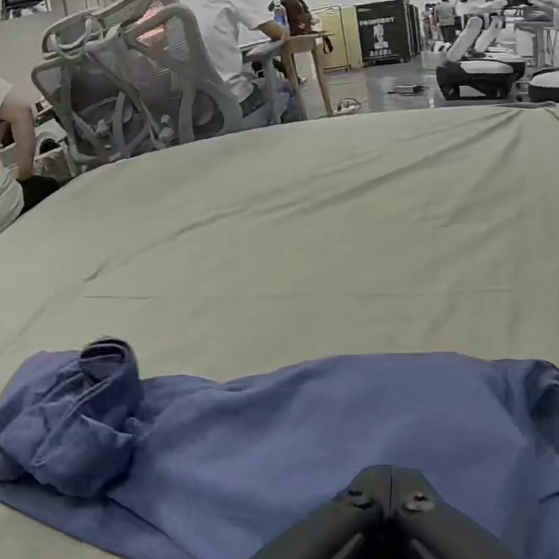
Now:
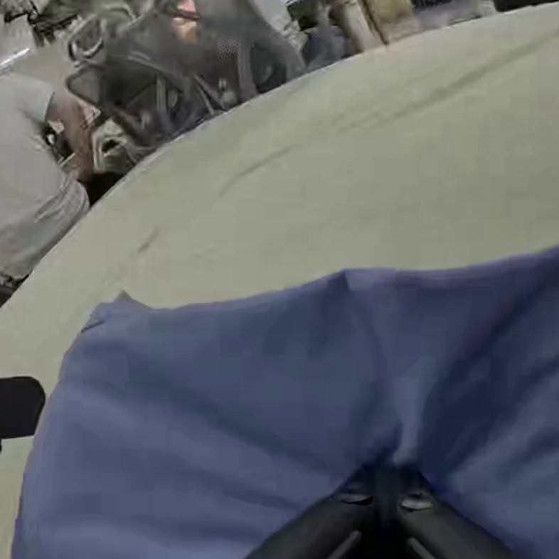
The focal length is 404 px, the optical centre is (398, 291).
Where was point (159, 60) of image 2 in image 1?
[117, 80]
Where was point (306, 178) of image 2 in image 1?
[230, 250]
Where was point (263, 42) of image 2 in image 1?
[208, 89]
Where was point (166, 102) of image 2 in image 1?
[122, 115]
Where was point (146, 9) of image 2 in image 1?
[110, 34]
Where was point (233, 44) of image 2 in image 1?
[181, 84]
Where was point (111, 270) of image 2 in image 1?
[58, 288]
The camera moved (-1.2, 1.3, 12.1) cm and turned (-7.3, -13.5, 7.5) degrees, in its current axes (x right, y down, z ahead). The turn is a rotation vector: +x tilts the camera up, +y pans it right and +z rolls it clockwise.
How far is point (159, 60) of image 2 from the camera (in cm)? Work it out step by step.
In image 1: (117, 80)
Lens distortion: too large to triangulate
Depth ≈ 114.7 cm
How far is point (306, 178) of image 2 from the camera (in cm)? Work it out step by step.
In image 1: (230, 250)
Lens distortion: too large to triangulate
Depth ≈ 34.9 cm
